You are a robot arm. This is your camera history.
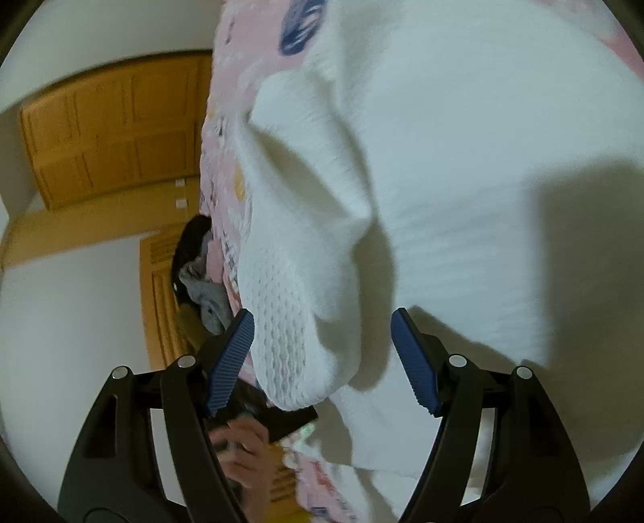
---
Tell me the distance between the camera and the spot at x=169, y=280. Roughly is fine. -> about 1235 millimeters
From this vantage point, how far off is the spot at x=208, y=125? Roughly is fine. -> about 879 millimeters
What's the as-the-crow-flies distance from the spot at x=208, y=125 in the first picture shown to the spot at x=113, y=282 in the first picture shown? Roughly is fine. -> about 1138 millimeters
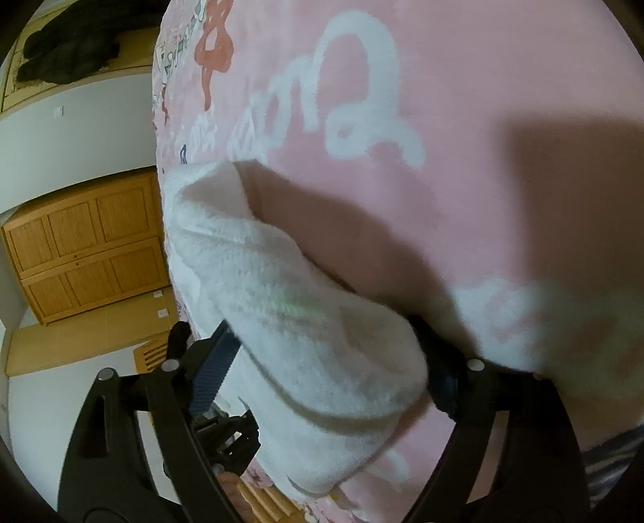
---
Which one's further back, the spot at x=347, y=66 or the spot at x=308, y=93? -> the spot at x=308, y=93
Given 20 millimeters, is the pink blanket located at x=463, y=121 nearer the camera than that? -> no
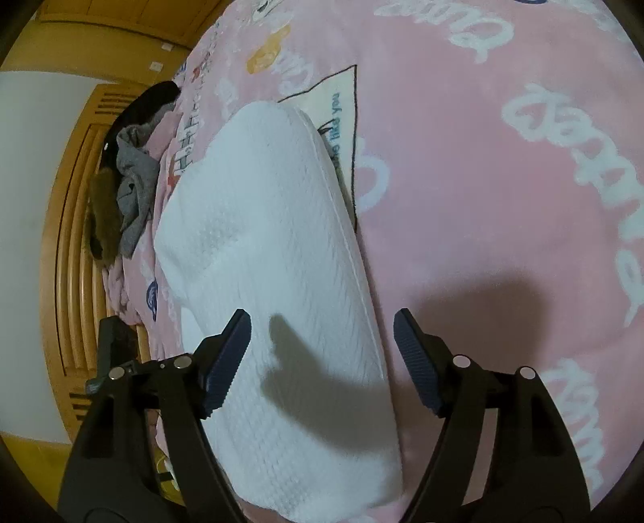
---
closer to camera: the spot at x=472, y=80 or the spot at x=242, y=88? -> the spot at x=472, y=80
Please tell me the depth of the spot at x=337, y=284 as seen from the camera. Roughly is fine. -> about 149 millimeters
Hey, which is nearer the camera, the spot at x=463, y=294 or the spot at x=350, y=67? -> the spot at x=463, y=294
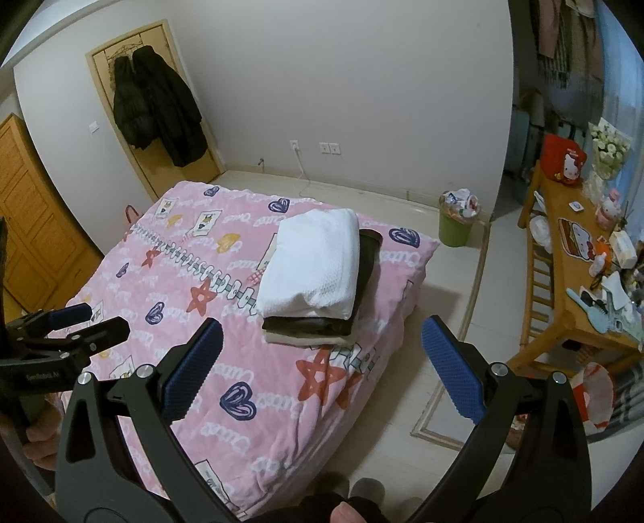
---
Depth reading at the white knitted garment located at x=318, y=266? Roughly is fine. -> about 611 millimeters
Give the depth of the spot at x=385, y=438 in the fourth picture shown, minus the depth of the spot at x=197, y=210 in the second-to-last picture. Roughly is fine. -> 589 millimeters
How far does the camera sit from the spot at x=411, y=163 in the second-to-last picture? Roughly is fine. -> about 160 millimeters
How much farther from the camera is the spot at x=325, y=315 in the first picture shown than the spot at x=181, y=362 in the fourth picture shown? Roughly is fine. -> 58 millimeters
